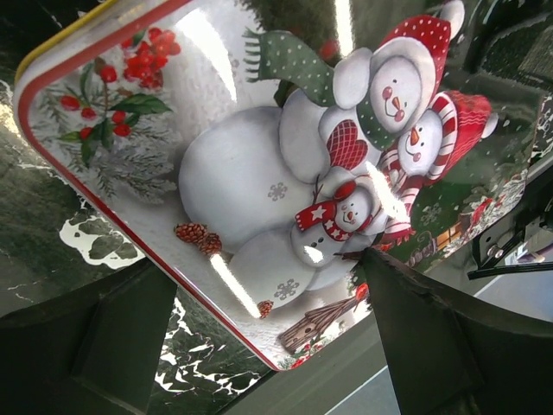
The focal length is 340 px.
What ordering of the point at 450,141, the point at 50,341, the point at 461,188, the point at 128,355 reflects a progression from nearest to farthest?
the point at 50,341 → the point at 128,355 → the point at 450,141 → the point at 461,188

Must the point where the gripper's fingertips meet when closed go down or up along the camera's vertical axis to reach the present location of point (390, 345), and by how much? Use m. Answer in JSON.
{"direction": "down", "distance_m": 0.028}

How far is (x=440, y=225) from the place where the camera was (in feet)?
0.525

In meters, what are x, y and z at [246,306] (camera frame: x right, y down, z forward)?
(-0.012, 0.037, 0.132)

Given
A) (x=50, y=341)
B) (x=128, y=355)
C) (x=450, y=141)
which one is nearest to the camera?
(x=50, y=341)

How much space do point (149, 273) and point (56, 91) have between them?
0.201 ft

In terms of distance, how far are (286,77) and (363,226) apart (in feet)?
0.227

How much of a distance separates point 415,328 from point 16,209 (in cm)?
15.8

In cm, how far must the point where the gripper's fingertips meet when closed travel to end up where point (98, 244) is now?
8.5

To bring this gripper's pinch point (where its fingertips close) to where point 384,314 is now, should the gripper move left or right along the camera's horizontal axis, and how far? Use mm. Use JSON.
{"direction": "right", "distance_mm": 41}

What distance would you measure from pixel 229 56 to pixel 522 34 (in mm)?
97

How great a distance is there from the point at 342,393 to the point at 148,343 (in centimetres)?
30.4

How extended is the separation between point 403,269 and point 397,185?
3.4 cm

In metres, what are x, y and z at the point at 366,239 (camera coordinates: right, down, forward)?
(0.037, 0.012, 0.139)

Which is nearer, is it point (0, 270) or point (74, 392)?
point (74, 392)

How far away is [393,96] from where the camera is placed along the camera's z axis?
0.348 feet

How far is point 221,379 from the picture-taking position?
25.7 cm

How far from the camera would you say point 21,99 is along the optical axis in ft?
0.232

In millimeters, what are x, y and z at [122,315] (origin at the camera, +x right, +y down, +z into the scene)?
(-43, 29, 92)

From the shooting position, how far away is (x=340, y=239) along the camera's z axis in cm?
13.3

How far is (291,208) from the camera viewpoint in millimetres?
115

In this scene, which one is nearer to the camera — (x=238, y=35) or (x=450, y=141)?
(x=238, y=35)

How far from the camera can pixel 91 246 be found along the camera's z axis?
0.160 m

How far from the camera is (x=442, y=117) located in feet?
0.400

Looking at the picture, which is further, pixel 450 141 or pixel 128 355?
pixel 450 141

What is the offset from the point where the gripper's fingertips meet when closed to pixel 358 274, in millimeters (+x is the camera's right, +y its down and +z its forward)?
(38, 9, 2)

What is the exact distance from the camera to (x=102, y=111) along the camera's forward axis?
76 mm
